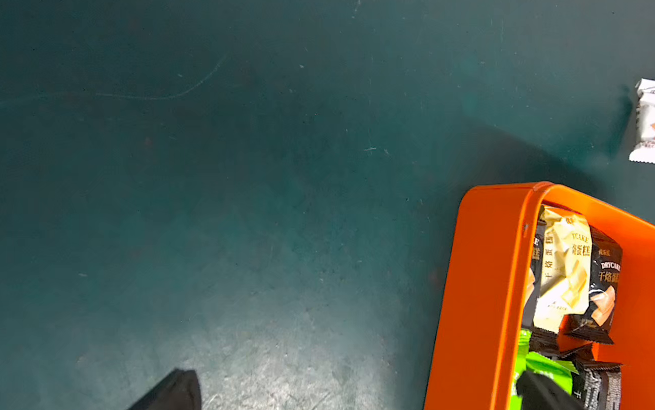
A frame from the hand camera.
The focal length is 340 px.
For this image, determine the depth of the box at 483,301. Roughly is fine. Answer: About 19 cm
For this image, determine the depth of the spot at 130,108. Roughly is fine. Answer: About 16 cm
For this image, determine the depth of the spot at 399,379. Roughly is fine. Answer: About 21 cm
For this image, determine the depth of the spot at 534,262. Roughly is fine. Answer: About 22 cm
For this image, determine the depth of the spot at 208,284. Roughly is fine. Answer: About 17 cm
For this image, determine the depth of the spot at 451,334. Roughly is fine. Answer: About 21 cm
